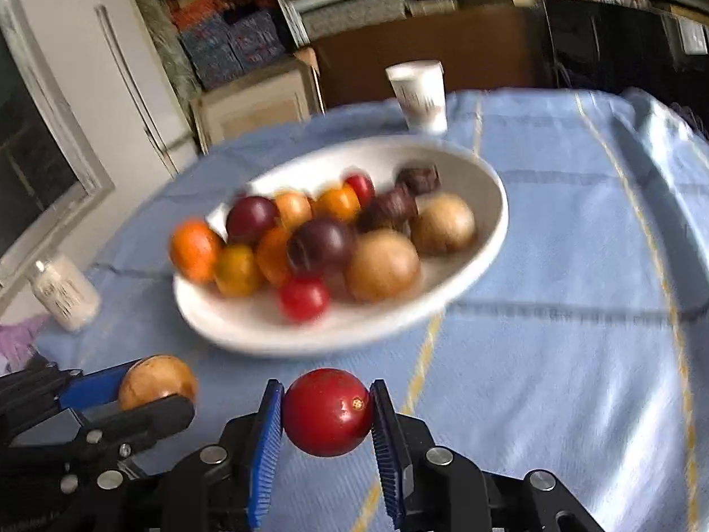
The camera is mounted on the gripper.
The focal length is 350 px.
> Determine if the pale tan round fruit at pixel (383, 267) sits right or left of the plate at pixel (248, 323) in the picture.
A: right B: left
A
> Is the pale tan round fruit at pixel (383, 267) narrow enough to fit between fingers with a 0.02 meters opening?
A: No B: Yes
A
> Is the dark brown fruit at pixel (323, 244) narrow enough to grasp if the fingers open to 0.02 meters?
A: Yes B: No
B
